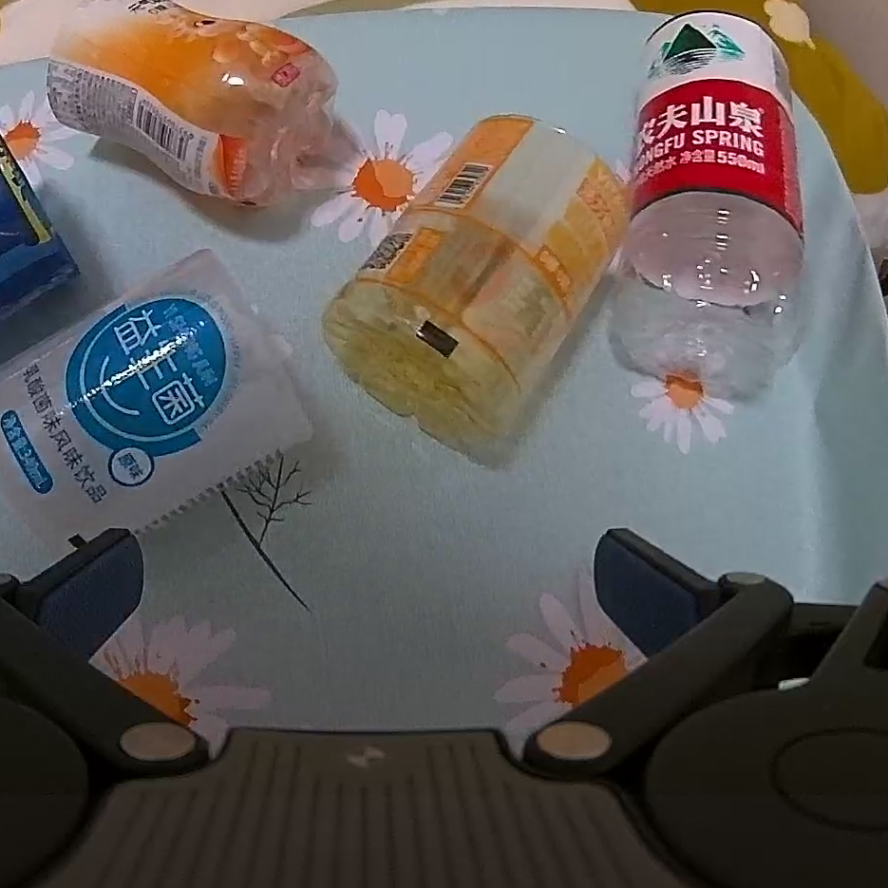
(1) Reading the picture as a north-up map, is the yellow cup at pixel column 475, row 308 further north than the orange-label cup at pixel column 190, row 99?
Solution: no
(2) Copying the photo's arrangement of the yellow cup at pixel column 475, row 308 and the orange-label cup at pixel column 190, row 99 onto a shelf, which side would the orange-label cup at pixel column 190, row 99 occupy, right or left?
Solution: left
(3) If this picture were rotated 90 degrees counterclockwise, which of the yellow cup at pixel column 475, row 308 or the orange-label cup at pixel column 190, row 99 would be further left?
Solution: the orange-label cup
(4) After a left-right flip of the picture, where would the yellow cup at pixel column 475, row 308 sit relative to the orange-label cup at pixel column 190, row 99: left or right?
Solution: left
